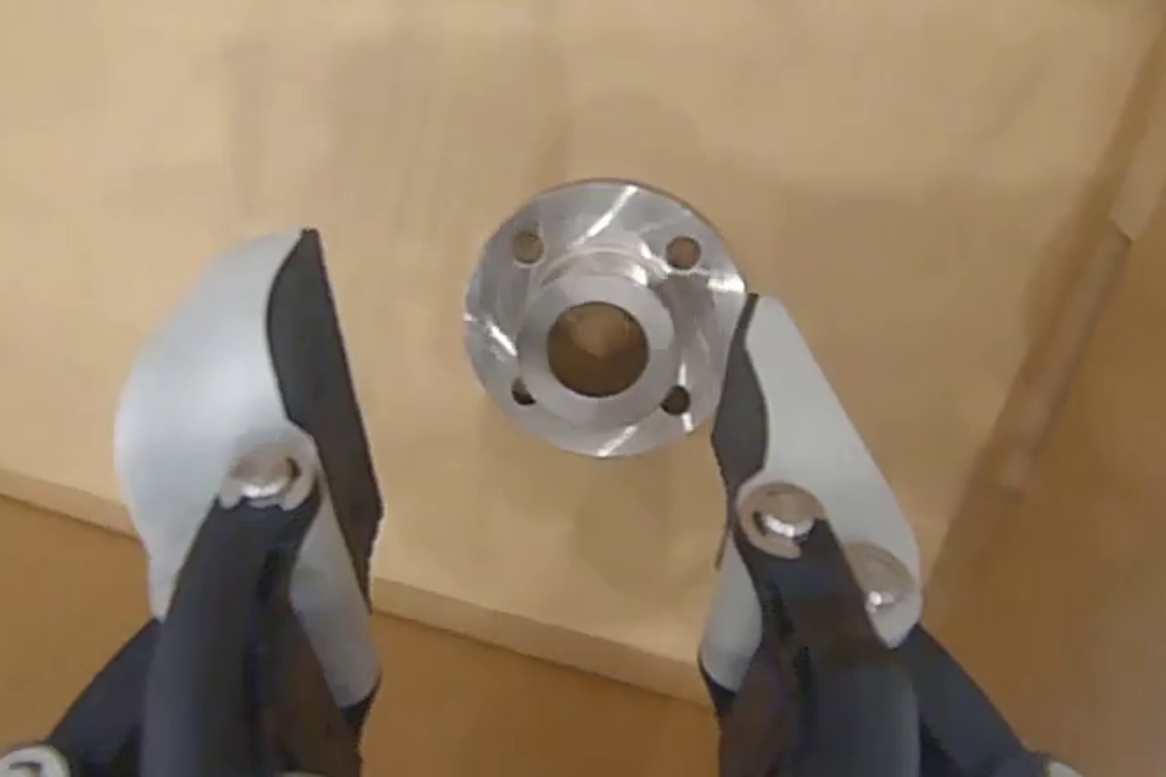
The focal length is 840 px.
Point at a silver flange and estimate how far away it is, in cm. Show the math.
Pixel: (591, 334)
Edge pixels: (564, 447), (637, 184)
Apparent span = √((637 − 564)² + (447 − 184)²) = 273 px
Actual span ≈ 5.2 cm
Distance from the camera = focal length × actual span / apparent span = 840 × 5.2 / 273 = 16.0 cm
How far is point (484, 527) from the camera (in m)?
0.189
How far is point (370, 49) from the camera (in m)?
0.163
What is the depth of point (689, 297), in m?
0.151
